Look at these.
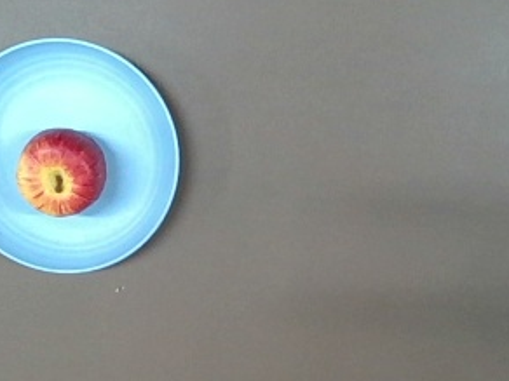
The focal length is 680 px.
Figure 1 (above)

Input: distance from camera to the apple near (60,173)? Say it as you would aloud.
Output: Five hundred thirty-five millimetres
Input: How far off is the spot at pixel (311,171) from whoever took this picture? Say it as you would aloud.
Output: Six hundred two millimetres
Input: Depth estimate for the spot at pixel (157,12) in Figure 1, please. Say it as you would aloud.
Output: Five hundred eighty-four millimetres
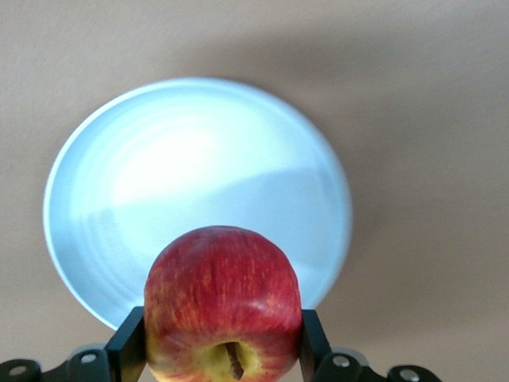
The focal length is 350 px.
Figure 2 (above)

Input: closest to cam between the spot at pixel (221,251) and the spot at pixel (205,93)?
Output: The spot at pixel (221,251)
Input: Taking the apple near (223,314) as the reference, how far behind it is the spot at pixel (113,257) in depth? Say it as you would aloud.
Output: One hundred twenty-eight millimetres
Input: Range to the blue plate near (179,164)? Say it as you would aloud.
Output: Two hundred thirty-seven millimetres
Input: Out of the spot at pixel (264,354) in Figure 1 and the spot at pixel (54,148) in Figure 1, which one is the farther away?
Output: The spot at pixel (264,354) in Figure 1
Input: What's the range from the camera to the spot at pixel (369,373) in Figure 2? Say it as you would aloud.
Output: One hundred thirteen millimetres
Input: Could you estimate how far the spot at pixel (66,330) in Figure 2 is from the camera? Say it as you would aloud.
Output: Two hundred eighty millimetres
